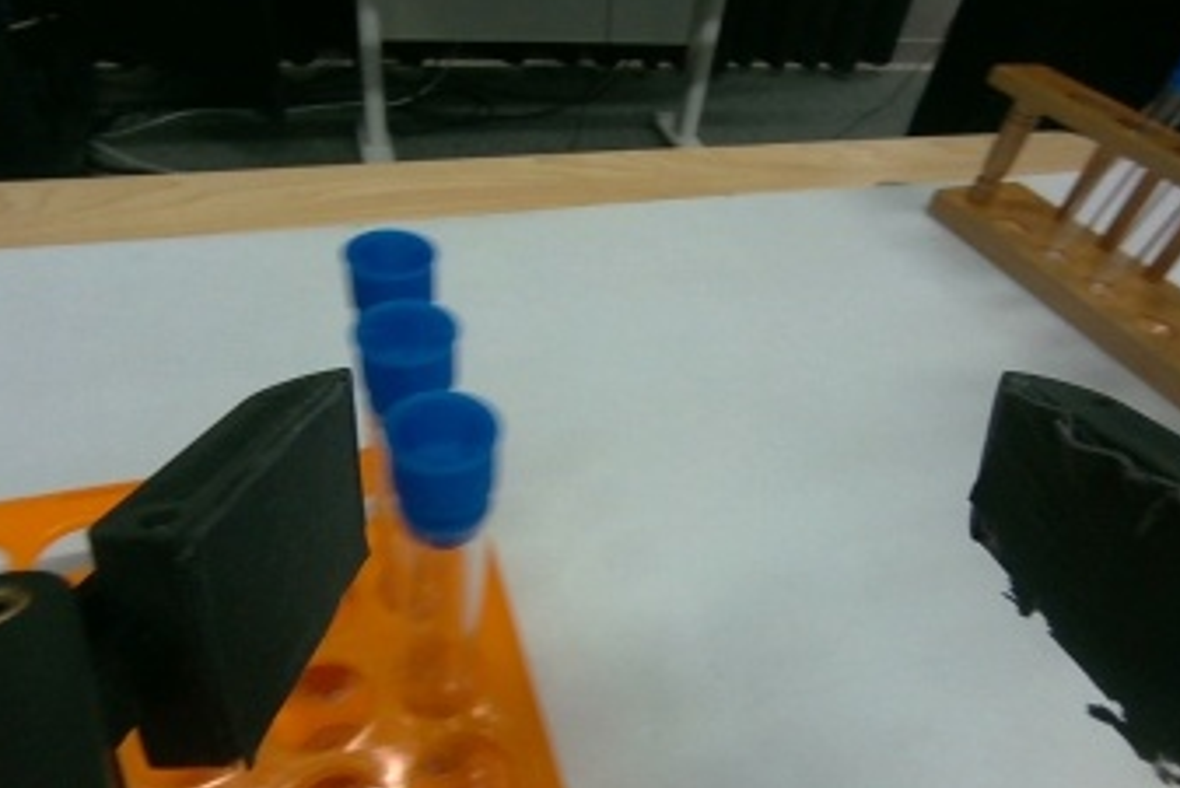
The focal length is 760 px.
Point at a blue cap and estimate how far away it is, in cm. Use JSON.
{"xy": [442, 422], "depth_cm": 10.8}
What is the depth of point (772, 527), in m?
0.254
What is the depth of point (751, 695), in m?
0.209
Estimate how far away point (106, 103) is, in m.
1.717
